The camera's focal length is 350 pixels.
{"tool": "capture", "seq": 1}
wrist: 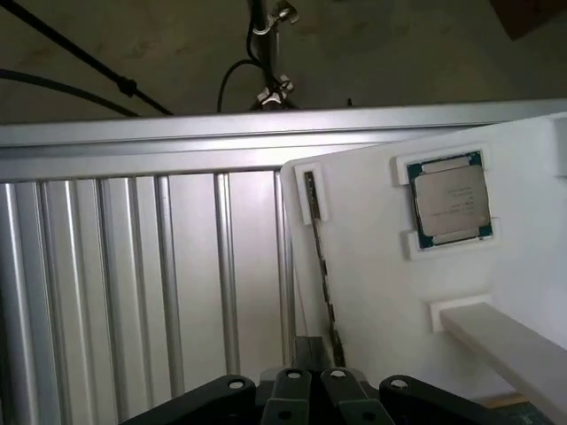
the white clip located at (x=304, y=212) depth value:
20 centimeters
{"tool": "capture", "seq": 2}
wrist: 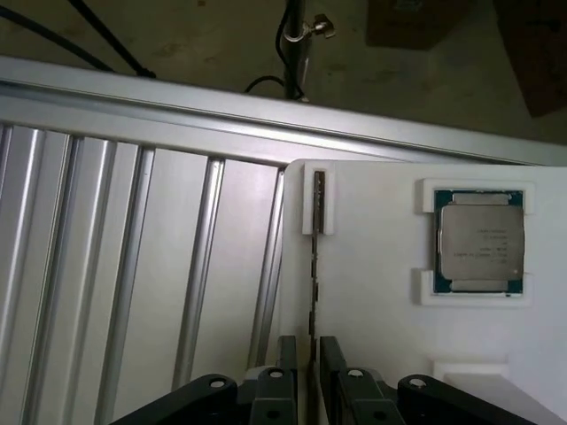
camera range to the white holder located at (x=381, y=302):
18 centimeters
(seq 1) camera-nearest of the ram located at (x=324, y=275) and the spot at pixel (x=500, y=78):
the ram located at (x=324, y=275)
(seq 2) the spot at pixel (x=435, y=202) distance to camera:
18 centimeters
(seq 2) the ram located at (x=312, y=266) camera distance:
18 centimeters
